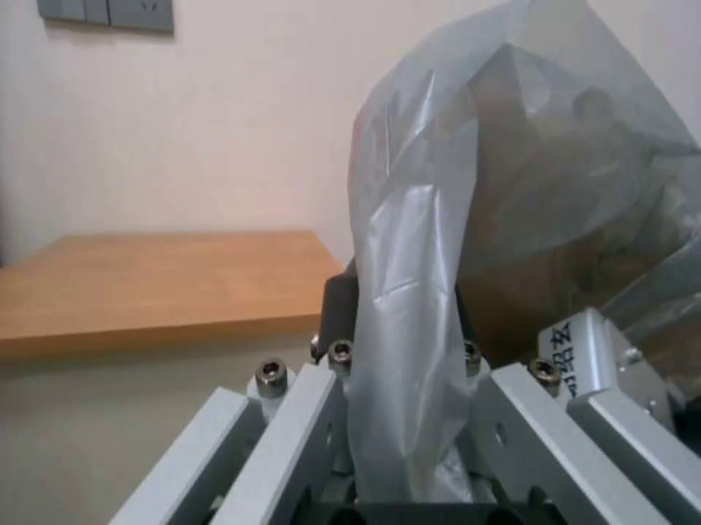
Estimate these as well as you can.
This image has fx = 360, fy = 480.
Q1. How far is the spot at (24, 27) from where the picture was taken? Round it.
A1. 20 inches

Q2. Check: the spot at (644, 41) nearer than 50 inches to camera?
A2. Yes

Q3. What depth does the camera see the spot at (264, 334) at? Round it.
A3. 12 inches

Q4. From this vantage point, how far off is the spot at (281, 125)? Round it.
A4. 24 inches

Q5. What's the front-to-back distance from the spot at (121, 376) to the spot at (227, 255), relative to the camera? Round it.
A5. 7 inches

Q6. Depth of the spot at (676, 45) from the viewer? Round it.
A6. 32 inches

